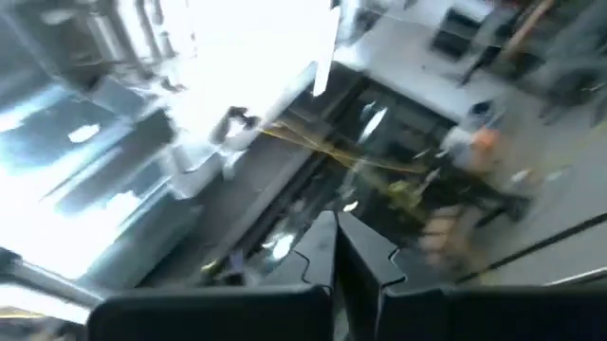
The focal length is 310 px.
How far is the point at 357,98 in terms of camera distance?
4.30 m

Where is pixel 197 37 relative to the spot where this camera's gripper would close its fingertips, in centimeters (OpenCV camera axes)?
(-87.6, -106.3, 226.3)

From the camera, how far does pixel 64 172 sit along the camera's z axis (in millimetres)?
2543

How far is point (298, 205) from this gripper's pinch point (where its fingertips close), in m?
4.12

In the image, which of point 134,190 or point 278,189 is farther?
point 278,189

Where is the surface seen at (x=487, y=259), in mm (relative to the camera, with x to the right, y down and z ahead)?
(1673, 817, 2863)

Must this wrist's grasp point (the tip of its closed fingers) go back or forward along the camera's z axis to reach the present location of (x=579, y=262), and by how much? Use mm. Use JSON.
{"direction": "forward", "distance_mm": 1691}

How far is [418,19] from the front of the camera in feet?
11.88

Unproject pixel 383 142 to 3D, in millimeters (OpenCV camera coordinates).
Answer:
(984, -390, 4081)

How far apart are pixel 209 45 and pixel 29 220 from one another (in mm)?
2036

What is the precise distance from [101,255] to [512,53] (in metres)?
4.83

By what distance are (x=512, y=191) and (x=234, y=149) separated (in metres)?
2.98

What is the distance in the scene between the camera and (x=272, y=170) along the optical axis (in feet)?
14.01

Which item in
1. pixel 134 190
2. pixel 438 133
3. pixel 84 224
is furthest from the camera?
pixel 438 133

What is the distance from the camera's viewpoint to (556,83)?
3117 millimetres

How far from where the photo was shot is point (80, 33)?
6.469 feet

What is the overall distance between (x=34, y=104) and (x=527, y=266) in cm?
371.3

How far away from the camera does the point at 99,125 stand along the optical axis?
255.9cm

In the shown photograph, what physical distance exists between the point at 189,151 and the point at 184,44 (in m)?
1.17

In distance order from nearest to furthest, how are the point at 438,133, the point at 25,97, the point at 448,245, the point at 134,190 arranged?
the point at 25,97, the point at 134,190, the point at 448,245, the point at 438,133

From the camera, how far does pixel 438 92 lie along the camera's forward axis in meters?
3.92

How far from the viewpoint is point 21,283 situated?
2.35 metres

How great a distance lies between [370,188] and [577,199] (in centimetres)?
184.4

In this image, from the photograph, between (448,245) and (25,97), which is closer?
(25,97)

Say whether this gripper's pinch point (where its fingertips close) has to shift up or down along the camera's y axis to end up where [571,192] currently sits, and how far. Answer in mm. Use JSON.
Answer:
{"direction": "down", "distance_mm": 138}

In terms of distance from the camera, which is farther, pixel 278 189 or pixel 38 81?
pixel 278 189

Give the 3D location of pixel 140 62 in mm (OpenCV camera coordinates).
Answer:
(-1264, -819, 2290)
